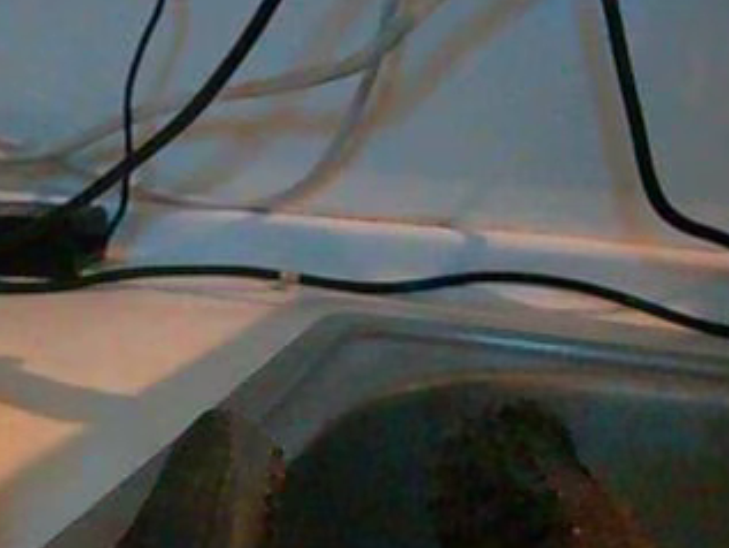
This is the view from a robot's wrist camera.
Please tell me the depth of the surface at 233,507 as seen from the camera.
79 mm
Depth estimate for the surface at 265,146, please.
508 mm
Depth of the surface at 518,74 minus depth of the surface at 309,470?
170 mm
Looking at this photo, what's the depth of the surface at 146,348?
386 mm
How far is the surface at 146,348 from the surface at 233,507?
319 mm
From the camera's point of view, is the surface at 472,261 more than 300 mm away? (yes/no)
yes
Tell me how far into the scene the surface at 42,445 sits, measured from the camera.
277 mm
